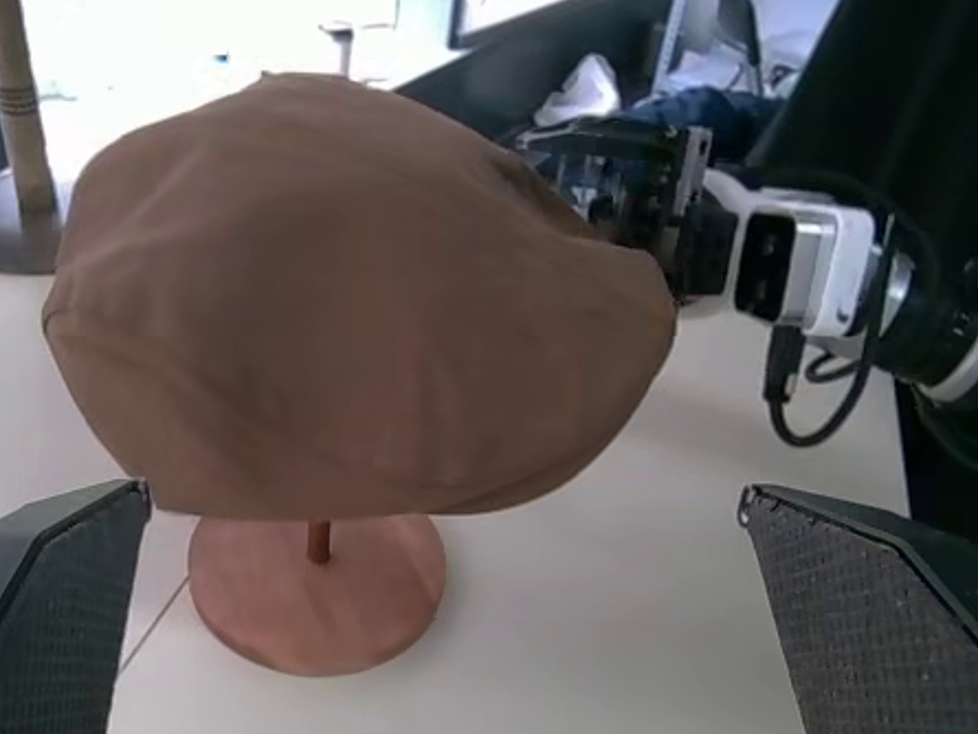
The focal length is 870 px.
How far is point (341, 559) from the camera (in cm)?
46.0
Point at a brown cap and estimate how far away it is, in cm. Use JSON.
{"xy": [326, 308], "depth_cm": 27.1}
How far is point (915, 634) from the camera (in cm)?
7.3
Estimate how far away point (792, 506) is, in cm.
9.2
